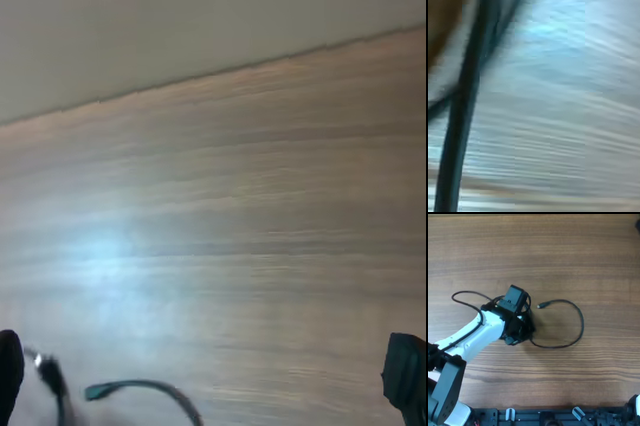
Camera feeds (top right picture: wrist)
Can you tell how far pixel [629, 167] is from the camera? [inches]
7.2 inches
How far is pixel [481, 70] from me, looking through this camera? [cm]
10.6 centimeters
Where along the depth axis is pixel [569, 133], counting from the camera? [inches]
5.7 inches
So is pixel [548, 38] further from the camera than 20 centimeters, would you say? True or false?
False
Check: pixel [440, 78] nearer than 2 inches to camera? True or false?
False
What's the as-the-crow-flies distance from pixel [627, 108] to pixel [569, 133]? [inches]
1.1 inches
